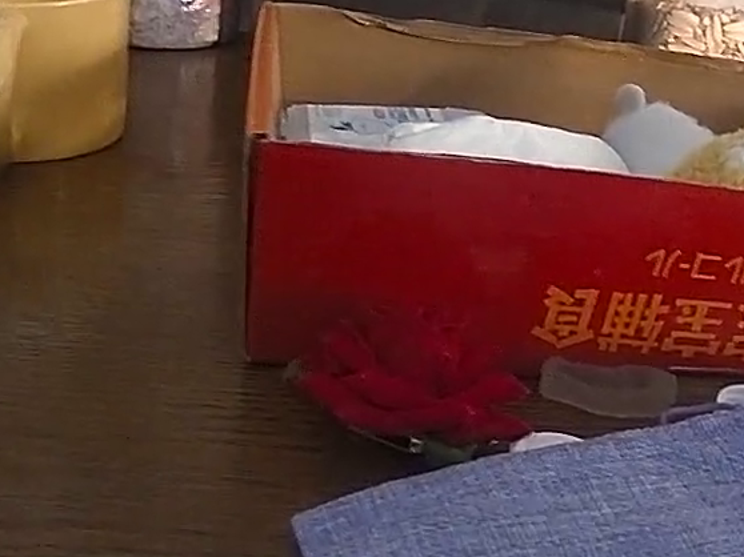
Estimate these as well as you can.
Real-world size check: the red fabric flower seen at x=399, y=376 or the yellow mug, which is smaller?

the red fabric flower

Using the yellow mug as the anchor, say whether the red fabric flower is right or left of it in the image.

right

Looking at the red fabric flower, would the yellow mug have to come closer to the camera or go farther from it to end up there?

closer

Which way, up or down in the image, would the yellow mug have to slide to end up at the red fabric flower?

down

